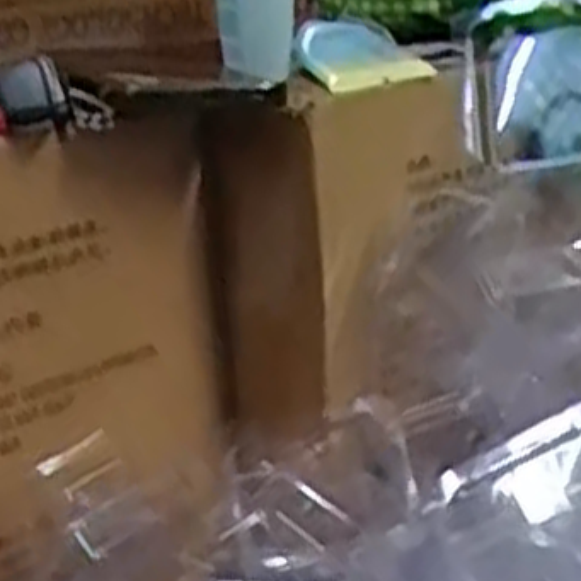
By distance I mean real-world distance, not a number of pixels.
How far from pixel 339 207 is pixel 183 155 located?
8.2 centimetres

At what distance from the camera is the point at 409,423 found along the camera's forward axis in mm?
559

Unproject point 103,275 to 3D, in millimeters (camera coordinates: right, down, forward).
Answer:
(-89, -7, 614)

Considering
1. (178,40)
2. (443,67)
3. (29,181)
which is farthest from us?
(178,40)

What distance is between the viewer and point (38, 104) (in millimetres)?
574

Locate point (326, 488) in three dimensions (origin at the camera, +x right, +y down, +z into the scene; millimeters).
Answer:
(18, 97, 639)

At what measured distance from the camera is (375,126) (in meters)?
0.638

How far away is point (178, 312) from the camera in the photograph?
2.124ft

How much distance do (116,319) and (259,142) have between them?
0.355ft

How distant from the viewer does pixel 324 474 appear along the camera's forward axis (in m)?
0.639

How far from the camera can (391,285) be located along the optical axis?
0.645 metres

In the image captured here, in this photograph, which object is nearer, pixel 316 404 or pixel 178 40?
pixel 316 404

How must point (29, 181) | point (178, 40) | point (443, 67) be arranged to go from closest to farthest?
point (29, 181) < point (443, 67) < point (178, 40)

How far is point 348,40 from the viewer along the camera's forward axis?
0.711 m

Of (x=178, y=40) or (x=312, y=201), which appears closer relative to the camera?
(x=312, y=201)

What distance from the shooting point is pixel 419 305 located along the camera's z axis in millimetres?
635

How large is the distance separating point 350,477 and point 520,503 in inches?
4.78

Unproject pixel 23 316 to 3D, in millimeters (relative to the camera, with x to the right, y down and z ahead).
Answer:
(-124, 12, 598)

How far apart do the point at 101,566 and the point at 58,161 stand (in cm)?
19.2

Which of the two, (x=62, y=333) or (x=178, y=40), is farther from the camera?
(x=178, y=40)

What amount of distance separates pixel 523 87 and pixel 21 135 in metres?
0.266

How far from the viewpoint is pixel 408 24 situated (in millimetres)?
709

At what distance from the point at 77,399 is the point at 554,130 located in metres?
0.288
